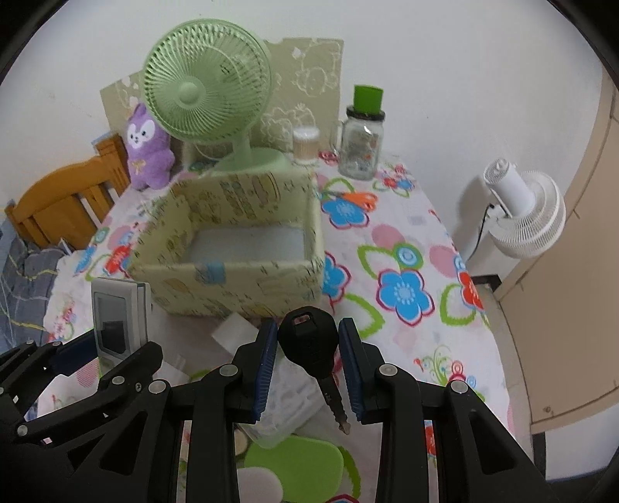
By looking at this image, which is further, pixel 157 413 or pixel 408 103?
pixel 408 103

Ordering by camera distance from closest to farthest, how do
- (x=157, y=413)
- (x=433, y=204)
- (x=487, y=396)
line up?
(x=157, y=413) → (x=487, y=396) → (x=433, y=204)

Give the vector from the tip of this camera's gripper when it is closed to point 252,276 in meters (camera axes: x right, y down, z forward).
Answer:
(-0.047, -0.027, 0.065)

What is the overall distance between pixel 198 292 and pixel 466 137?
2.389 ft

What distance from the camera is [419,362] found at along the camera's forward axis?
23.1cm

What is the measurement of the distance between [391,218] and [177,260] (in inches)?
13.20

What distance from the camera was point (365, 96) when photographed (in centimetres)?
32.2

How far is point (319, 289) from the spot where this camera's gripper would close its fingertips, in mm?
93

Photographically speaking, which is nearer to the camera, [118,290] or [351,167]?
[118,290]

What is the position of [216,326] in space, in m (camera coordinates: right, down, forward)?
(-0.107, 0.072, 0.259)

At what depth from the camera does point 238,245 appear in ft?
1.07

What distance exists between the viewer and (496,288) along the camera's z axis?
107.6cm

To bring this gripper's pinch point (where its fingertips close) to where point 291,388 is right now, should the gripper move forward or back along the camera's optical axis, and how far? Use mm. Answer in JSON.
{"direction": "forward", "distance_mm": 70}

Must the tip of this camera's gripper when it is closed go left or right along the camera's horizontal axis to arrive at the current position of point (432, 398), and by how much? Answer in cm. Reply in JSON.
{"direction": "right", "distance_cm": 4.0}

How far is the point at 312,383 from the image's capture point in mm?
207

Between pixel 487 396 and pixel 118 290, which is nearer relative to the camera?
pixel 118 290

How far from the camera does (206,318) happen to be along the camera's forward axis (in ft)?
0.87

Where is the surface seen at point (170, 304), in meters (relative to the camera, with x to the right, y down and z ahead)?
(-0.158, 0.045, 0.239)

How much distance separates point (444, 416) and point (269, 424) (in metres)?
0.17

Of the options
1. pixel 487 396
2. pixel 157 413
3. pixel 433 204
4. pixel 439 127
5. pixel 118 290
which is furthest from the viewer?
pixel 433 204

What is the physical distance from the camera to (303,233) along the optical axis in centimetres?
33.9

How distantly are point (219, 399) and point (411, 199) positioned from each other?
453 mm

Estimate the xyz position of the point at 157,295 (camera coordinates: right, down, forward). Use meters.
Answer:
(-0.164, 0.033, 0.221)

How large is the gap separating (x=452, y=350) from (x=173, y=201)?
40.1cm

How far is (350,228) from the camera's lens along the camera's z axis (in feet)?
1.18

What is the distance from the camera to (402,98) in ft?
1.40

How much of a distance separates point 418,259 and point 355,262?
0.323 feet
